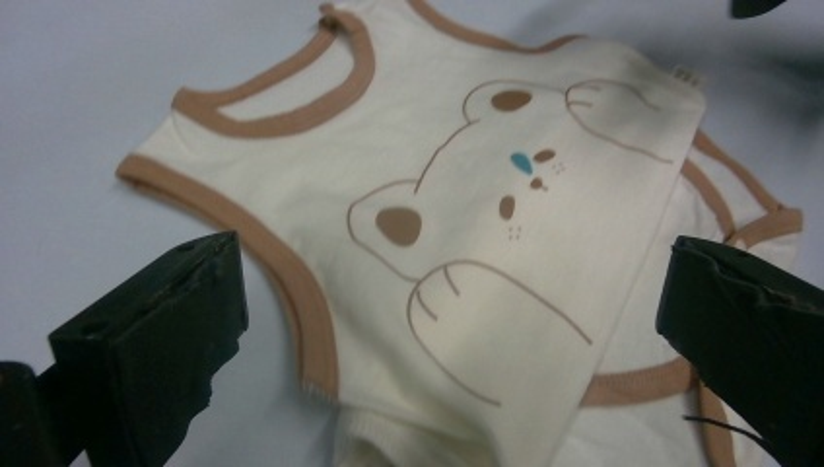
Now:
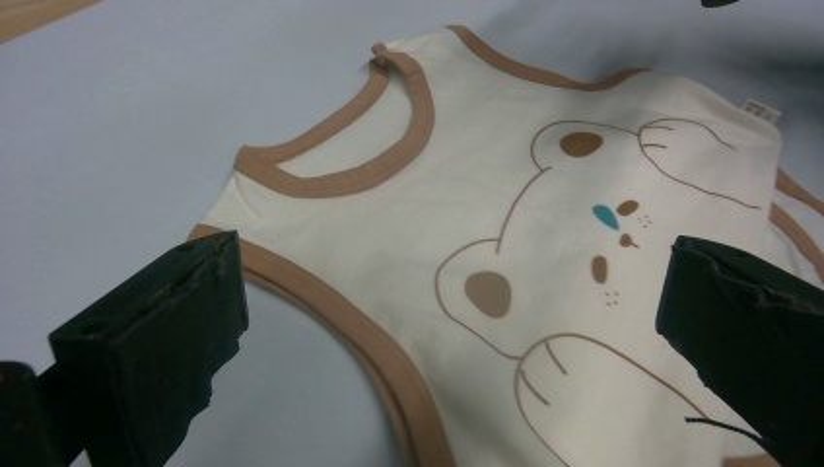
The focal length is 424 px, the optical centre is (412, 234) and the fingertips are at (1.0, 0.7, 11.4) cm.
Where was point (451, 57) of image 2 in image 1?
[397, 18]
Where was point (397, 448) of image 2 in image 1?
[290, 350]
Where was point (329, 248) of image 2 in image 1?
[255, 181]
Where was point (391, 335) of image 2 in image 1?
[299, 256]
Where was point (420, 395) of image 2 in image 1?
[317, 306]
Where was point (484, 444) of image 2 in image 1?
[369, 348]
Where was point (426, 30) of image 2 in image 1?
out of view
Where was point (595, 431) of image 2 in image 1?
[478, 343]
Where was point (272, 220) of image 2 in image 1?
[204, 155]
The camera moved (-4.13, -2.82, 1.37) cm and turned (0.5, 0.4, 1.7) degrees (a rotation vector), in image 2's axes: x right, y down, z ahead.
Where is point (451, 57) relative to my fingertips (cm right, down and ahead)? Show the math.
Same point in image 1: (397, 18)
Lens distortion: small
Corrected for the turn = (397, 18) rotated by (-0.5, -0.4, -1.7) degrees = (388, 23)
Parallax in x = 388 − 451 = -63 px
Pixels from centre = 388 − 412 = -24 px
Depth = (focal length × move right − pixels from centre × move ahead) ÷ parallax = (424 × (-4.13) − (-24) × 1.37) ÷ (-63) = (-1751.12 − (-32.88)) ÷ (-63) = -1718.24 ÷ (-63) = 27.3 cm
Right of the camera = (x − centre x) × depth ÷ focal length = (451 − 412) × 27.3 ÷ 424 = 2.5 cm
Down from the camera = (y − centre y) × depth ÷ focal length = (57 − 234) × 27.3 ÷ 424 = -11.4 cm
From the fingertips = (right, down, depth) − fingertips = (2.5, -11.4, 27.3) − (1.0, 0.7, 11.4) = (1.5, -12.1, 15.9) cm
Between the fingers? no
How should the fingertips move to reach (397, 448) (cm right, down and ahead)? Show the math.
Same point in image 1: (290, 350)
Lens distortion: small
Corrected for the turn = (290, 350) rotated by (-0.5, -0.4, -1.7) degrees = (290, 358)
Parallax in x = 290 − 397 = -107 px
Pixels from centre = 290 − 412 = -122 px
Depth = (focal length × move right − pixels from centre × move ahead) ÷ parallax = (424 × (-4.13) − (-122) × 1.37) ÷ (-107) = (-1751.12 − (-167.14)) ÷ (-107) = -1583.98 ÷ (-107) = 14.8 cm
Right of the camera = (x − centre x) × depth ÷ focal length = (397 − 412) × 14.8 ÷ 424 = -0.5 cm
Down from the camera = (y − centre y) × depth ÷ focal length = (448 − 234) × 14.8 ÷ 424 = 7.5 cm
From the fingertips = (right, down, depth) − fingertips = (-0.5, 7.5, 14.8) − (1.0, 0.7, 11.4) = (-1.5, 6.8, 3.4) cm
Between the fingers? no
